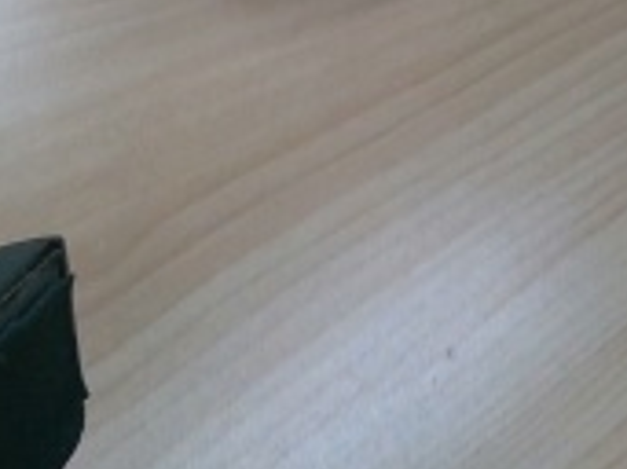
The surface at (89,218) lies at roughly 21.1 centimeters from the camera.
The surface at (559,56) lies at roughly 27.1 centimeters from the camera.
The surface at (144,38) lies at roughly 25.8 centimeters from the camera.
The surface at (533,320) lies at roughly 20.2 centimeters from the camera.
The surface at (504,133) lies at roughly 24.5 centimeters from the camera.
